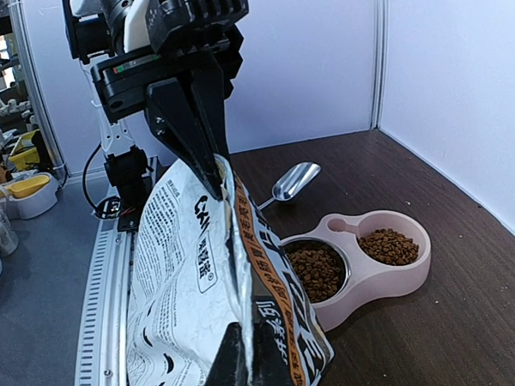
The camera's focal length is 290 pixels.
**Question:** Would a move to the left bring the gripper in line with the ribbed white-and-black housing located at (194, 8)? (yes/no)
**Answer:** yes

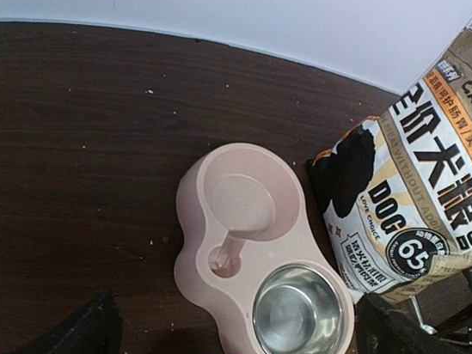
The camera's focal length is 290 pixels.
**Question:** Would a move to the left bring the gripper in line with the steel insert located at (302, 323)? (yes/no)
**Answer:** no

